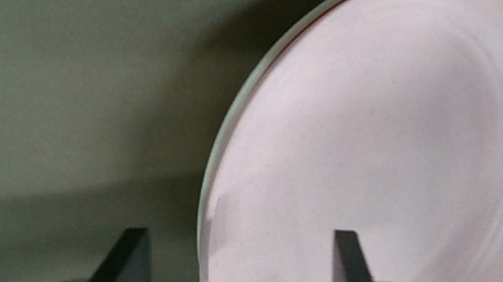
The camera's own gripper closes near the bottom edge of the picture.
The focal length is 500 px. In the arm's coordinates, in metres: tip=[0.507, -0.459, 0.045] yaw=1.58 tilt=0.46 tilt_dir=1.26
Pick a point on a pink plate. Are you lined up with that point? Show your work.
Pink plate: pixel (403, 120)
Spot straight below the gripper: (216, 240)
Gap right in the picture ~ 0.090 m
Gap up in the picture ~ 0.031 m
Picture right, in the arm's axes = (cos(yaw), sin(yaw)) = (cos(1.58), sin(1.58)) = (-0.009, 1.000)
Picture up, in the arm's axes = (-sin(yaw), cos(yaw)) = (-1.000, -0.009)
Move = gap right * picture right + gap up * picture up = 0.090 * (-0.009, 1.000) + 0.031 * (-1.000, -0.009) = (-0.032, 0.090) m
Target = tip + move = (0.507, -0.459) + (-0.032, 0.090) = (0.475, -0.369) m
Distance to move = sqrt((-0.032)**2 + 0.090**2) = 0.096 m
Lined up (within 0.02 m)? 0.096 >= 0.02, so no
